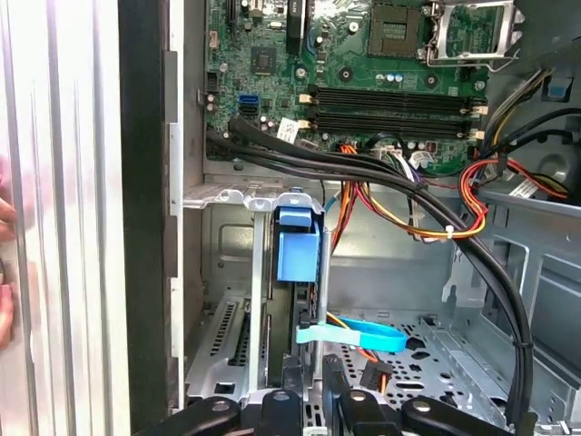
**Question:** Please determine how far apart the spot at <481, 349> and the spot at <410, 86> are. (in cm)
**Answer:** ~23.4 cm

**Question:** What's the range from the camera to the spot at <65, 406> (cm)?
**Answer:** ~37.9 cm

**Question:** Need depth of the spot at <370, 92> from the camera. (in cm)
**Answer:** ~30.7 cm

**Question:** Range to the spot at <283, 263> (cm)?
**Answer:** ~19.2 cm

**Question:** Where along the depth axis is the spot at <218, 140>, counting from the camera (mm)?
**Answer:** ~282 mm

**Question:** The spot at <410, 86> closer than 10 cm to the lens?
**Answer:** No

